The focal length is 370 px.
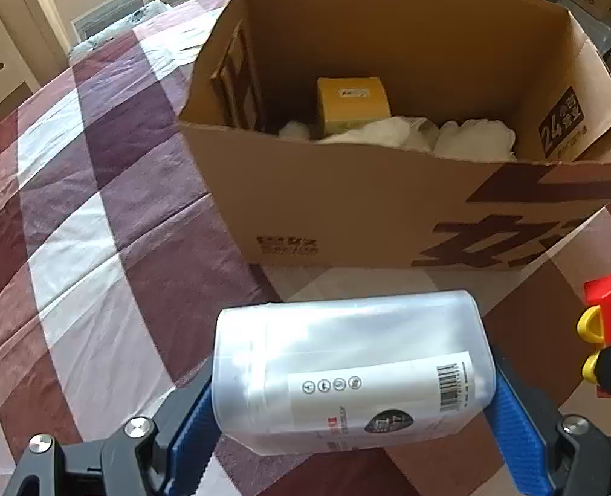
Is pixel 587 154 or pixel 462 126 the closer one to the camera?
pixel 587 154

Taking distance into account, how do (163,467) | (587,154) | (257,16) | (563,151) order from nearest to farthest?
(163,467) → (587,154) → (563,151) → (257,16)

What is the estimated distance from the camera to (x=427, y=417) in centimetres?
8.9

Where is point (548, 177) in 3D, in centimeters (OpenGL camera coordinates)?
(10.3, 3.1, -13.3)

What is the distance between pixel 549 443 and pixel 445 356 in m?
0.038

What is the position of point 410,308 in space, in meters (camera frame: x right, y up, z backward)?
(0.030, -0.017, -0.103)

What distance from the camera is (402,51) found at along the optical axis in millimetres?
240

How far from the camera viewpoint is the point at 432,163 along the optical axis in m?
0.132

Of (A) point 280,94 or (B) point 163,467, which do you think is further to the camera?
(A) point 280,94

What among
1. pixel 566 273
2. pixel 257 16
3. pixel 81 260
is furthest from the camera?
pixel 81 260

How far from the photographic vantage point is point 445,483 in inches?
8.40

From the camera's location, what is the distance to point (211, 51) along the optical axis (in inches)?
6.37

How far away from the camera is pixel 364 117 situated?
234mm

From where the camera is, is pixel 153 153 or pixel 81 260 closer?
pixel 81 260

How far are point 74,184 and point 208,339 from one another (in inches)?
9.00

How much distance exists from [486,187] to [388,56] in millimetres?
155

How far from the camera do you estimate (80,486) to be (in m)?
0.064

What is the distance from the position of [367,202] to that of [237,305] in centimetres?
14.6

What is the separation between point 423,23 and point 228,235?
0.219 meters

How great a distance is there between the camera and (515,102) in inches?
10.47

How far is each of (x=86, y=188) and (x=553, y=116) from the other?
0.418m

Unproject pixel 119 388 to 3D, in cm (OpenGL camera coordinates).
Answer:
(-15.2, -10.9, -25.5)

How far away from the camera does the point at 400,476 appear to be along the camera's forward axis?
21.9cm
